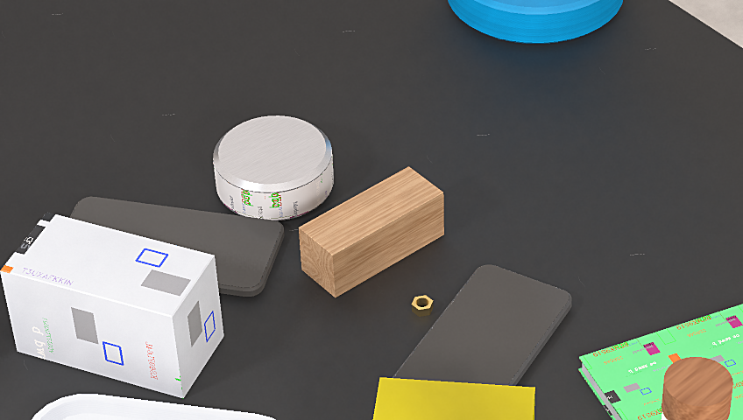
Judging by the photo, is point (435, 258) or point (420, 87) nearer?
point (435, 258)

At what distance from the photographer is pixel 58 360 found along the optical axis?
4.303 ft

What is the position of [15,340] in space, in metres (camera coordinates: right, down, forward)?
(-0.235, 0.087, 1.316)

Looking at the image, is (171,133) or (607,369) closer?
(607,369)

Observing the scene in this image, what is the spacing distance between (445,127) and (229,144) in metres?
0.17

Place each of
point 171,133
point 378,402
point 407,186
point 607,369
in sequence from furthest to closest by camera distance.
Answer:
point 171,133 → point 407,186 → point 607,369 → point 378,402

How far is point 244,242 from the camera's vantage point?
1.39m

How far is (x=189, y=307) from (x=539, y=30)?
1.408ft

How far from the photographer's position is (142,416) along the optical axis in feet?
4.16

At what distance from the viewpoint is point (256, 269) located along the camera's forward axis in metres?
1.36

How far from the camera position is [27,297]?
128.1cm

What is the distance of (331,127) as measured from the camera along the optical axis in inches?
58.74

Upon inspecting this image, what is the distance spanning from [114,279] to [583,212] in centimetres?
34.8

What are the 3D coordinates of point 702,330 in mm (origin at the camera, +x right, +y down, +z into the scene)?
(216, 79, 1300)

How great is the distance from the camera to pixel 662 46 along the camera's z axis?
1.55 meters

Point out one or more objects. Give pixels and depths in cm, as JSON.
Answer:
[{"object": "block", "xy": [371, 231], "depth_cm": 134.2}, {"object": "nut", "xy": [422, 302], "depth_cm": 134.2}]

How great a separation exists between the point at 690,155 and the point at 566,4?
169 millimetres

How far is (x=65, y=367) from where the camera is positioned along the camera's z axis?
1311 mm
